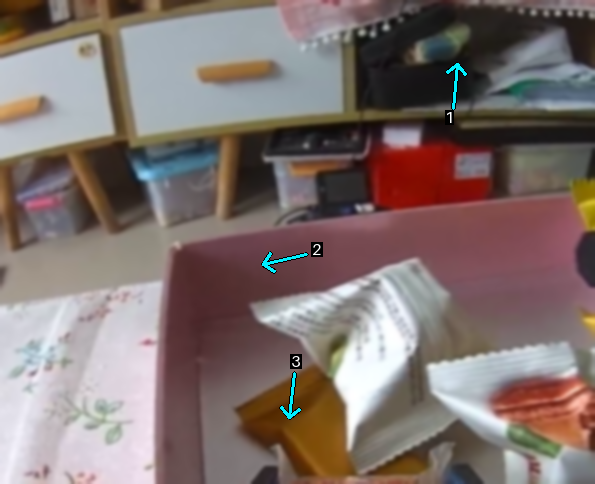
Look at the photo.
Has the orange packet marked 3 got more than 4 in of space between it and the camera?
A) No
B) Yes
B

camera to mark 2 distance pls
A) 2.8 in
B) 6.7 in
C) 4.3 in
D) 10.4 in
D

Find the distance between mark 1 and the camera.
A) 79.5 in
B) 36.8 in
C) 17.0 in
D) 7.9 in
B

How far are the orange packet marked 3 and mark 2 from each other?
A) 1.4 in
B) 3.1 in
B

